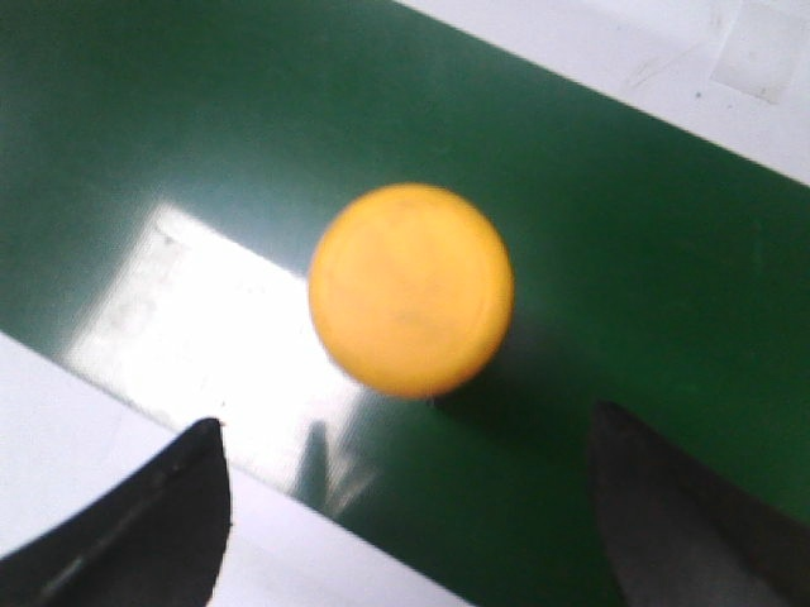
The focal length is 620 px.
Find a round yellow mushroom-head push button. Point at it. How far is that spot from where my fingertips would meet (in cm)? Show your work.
Where the fingertips would meet: pixel (412, 458), depth ≈ 11.7 cm
Round yellow mushroom-head push button: pixel (411, 285), depth ≈ 10.1 cm
Ahead = object depth − fingertip depth = 10.1 − 11.7 = -1.6 cm
Right of the fingertips ≈ 0.0 cm
Down from the fingertips ≈ -3.3 cm
Total distance = √(ahead² + right² + down²) = √((-1.6)² + 0.0² + (-3.3)²) = 3.7 cm
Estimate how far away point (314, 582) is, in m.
0.243
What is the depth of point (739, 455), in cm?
17.2
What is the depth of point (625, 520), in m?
0.100
